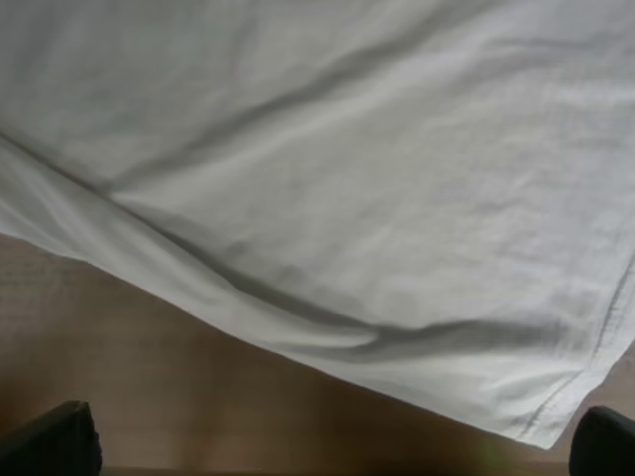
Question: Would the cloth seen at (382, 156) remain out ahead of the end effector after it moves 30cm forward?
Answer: No.

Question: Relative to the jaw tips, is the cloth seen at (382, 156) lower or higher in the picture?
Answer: In the picture, the cloth seen at (382, 156) appears higher than the jaw tips.

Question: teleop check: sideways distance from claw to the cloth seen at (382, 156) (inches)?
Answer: Estimate: 0.8in right.

